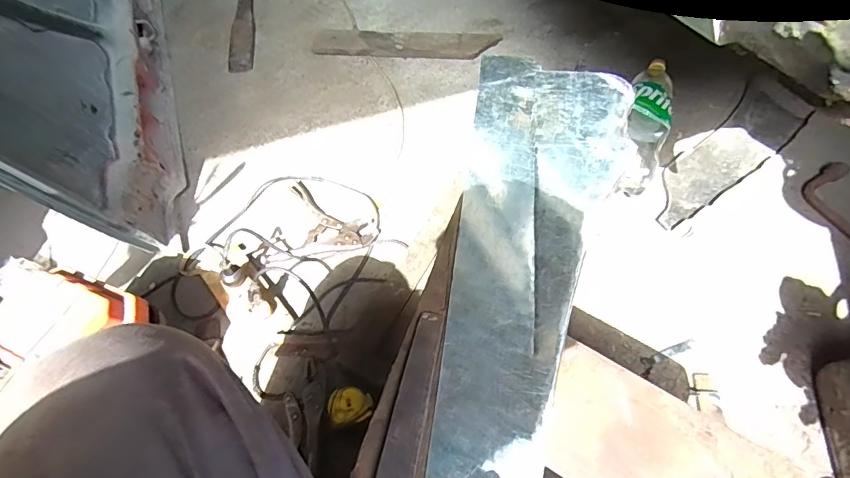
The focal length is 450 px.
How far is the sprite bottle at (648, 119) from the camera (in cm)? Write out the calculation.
Edges: (656, 58), (637, 195)
Actual size: about 26.6 cm
Size in pixels = sqrt((656 - 637)^2 + (195 - 58)^2) = 138 px
Depth = focal length * actual size / size in pixels = 450 * 26.6 / 138 = 86.7 cm
